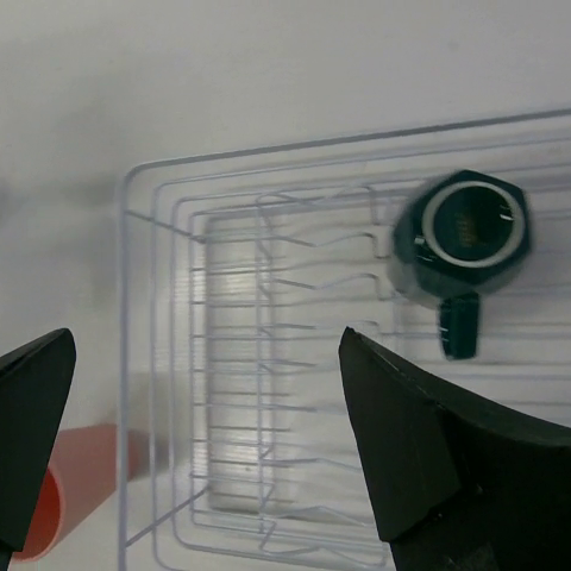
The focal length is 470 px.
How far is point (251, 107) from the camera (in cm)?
43.8
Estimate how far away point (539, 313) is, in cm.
35.1
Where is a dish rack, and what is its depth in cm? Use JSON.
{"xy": [255, 250], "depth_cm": 42.7}
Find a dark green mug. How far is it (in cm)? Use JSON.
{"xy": [462, 237], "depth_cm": 24.9}
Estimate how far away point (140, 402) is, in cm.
45.1
